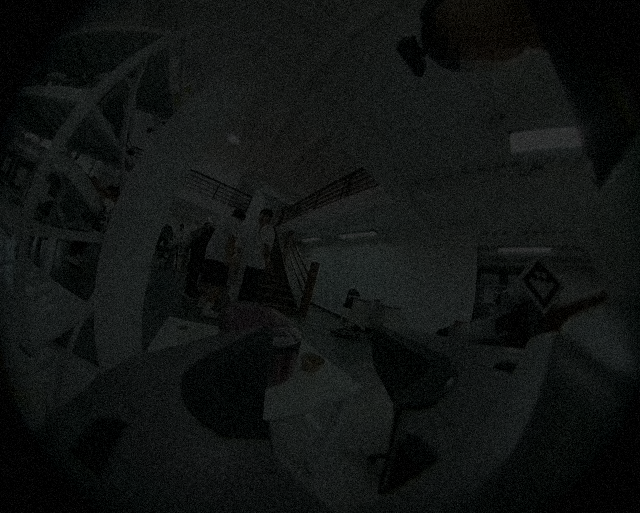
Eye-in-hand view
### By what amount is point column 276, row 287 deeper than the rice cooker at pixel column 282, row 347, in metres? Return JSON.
{"value_m": 3.21}

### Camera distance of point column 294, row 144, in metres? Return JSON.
{"value_m": 5.72}

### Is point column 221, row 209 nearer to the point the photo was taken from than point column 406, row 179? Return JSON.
{"value": false}

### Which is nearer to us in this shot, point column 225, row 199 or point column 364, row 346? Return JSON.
{"value": "point column 364, row 346"}

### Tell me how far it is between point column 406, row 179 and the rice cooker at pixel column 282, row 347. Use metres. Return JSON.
{"value_m": 2.50}

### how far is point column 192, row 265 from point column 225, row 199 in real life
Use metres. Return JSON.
{"value_m": 4.88}

